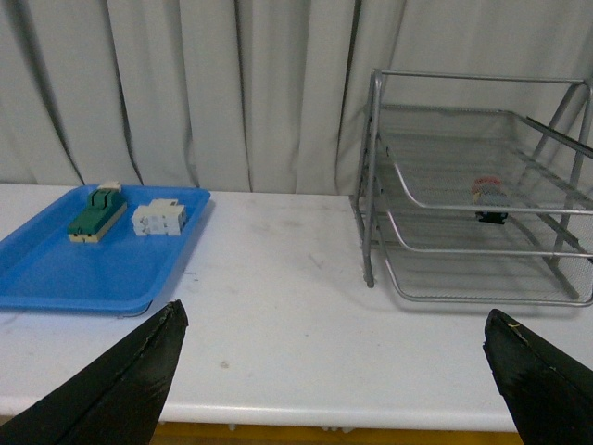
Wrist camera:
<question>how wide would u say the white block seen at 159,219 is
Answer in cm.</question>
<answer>Around 8.5 cm across.</answer>
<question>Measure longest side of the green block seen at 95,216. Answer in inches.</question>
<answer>4.9 in end to end.</answer>
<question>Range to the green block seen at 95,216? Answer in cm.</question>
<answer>59.7 cm or so.</answer>
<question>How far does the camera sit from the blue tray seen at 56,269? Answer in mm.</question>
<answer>The depth is 526 mm.</answer>
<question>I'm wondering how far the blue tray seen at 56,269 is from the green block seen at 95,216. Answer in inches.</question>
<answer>approx 4.2 in</answer>
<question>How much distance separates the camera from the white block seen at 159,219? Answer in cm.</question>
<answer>I'd say 59.5 cm.</answer>
